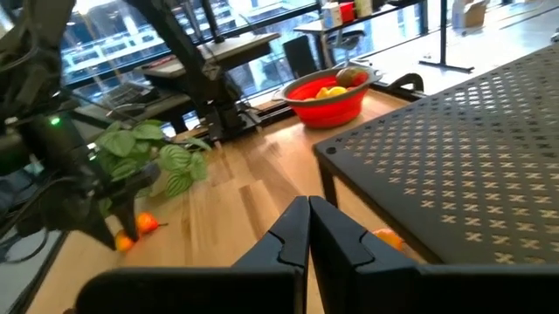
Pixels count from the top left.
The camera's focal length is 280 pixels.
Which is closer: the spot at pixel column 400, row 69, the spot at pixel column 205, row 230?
spot at pixel column 205, row 230

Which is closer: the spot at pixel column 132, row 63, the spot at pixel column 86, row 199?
spot at pixel column 86, row 199

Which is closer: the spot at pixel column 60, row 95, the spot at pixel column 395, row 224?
spot at pixel column 395, row 224

